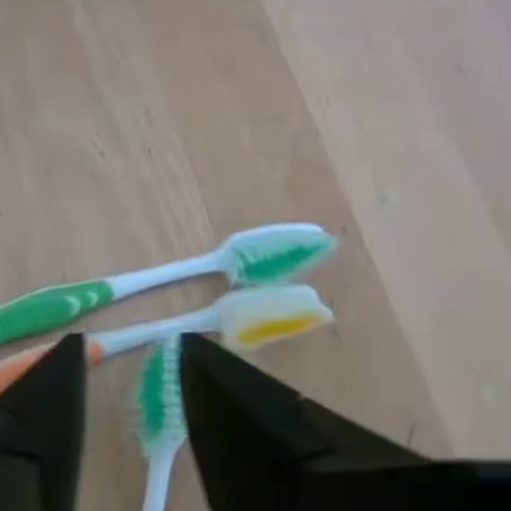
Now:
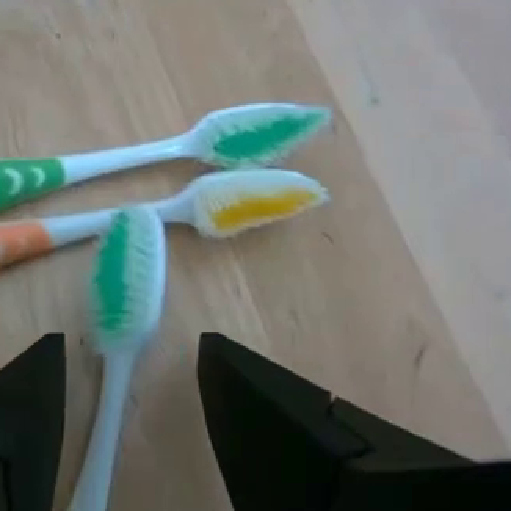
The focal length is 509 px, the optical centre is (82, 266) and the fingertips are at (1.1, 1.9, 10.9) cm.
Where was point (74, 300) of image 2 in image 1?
[124, 398]
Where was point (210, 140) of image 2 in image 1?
[235, 265]
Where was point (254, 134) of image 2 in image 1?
[272, 261]
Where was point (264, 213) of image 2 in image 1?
[279, 331]
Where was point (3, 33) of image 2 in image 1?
[53, 154]
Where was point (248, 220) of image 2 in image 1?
[266, 336]
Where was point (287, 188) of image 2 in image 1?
[299, 313]
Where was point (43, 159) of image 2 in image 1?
[95, 281]
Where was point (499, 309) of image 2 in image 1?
[486, 395]
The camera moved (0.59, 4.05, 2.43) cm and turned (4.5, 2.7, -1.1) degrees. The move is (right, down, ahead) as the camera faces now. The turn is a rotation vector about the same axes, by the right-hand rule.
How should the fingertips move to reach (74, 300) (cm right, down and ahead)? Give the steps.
Match in image 1: (124, 398)
Lens distortion: small
With the camera's turn undone = (124, 398) rotated by (-4.5, -2.7, 1.1) degrees = (98, 442)
Shift in y = 442 - 300 = 142 px
Pixels from centre = 442 - 266 = 176 px
Depth = (focal length * move down - pixels from centre * move ahead) / shift = (509 * 4.05 - 176 * 2.43) / 142 = (2061.45 - 427.68) / 142 = 1633.77 / 142 = 11.5 cm
Right of the camera = (x - centre x) * depth / focal length = (74 - 82) * 11.5 / 509 = -0.2 cm
Down from the camera = (y - centre y) * depth / focal length = (300 - 266) * 11.5 / 509 = 0.8 cm
Offset = (right, down, depth) - fingertips = (-0.2, 0.8, 11.5) - (1.1, 1.9, 10.9) = (-1.3, -1.1, 0.6) cm
Is that point where the fingertips would close? maybe
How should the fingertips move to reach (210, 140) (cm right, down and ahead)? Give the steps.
Match in image 1: (235, 265)
Lens distortion: small
With the camera's turn undone = (235, 265) rotated by (-4.5, -2.7, 1.1) degrees = (209, 307)
Shift in y = 307 - 140 = 167 px
Pixels from centre = 307 - 266 = 41 px
Depth = (focal length * move down - pixels from centre * move ahead) / shift = (509 * 4.05 - 41 * 2.43) / 167 = (2061.45 - 99.63) / 167 = 1961.82 / 167 = 11.7 cm
Right of the camera = (x - centre x) * depth / focal length = (210 - 82) * 11.7 / 509 = 2.9 cm
Down from the camera = (y - centre y) * depth / focal length = (140 - 266) * 11.7 / 509 = -2.9 cm
Offset = (right, down, depth) - fingertips = (2.9, -2.9, 11.7) - (1.1, 1.9, 10.9) = (1.8, -4.8, 0.8) cm
Is that point where the fingertips would close? no
